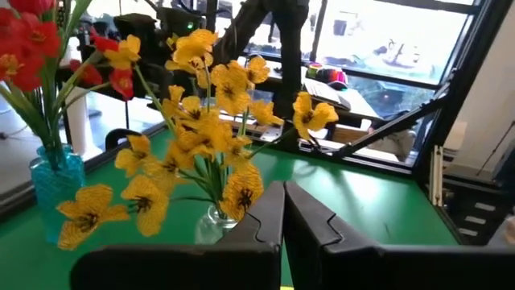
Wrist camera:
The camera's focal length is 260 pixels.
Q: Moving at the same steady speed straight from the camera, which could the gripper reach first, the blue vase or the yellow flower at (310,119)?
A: The yellow flower.
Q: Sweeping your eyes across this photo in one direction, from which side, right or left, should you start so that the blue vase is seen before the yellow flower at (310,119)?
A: Left.
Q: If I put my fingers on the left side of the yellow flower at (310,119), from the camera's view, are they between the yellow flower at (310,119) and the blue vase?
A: Yes.
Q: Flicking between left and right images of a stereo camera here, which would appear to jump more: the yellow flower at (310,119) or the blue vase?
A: The yellow flower.
